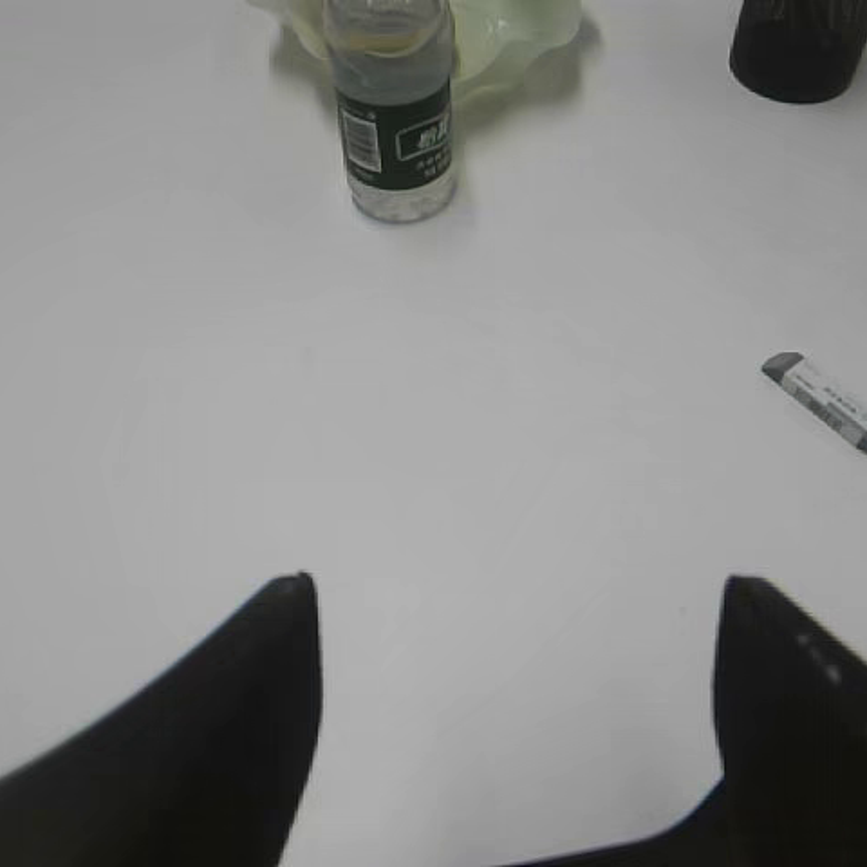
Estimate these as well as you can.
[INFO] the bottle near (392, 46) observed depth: 40.5 cm
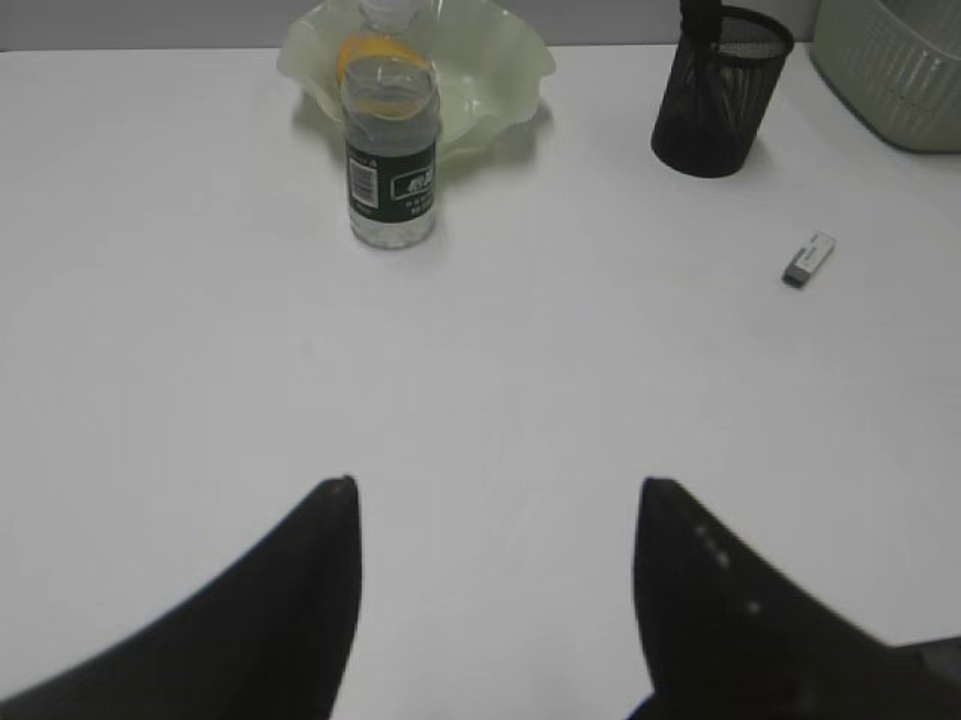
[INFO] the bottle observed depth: 43.5 cm
